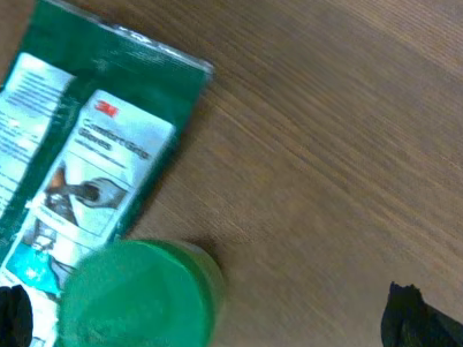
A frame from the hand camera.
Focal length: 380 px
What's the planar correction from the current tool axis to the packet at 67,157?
left by 3.4 in, down by 0.8 in
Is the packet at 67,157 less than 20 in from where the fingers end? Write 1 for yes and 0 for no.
1
